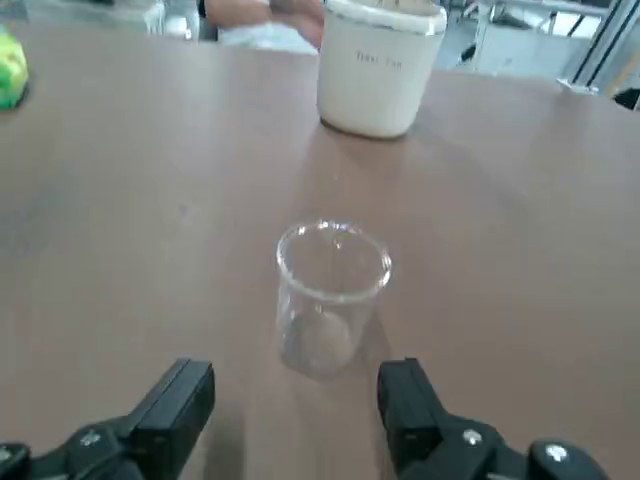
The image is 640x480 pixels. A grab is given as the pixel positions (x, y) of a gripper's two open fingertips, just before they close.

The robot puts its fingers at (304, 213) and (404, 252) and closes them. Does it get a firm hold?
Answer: No

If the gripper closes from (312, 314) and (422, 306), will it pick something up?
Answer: No

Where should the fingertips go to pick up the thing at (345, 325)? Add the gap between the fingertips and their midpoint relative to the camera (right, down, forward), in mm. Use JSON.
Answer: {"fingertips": [[267, 251], [385, 299]], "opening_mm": 90, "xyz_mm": [1, 21, 271]}

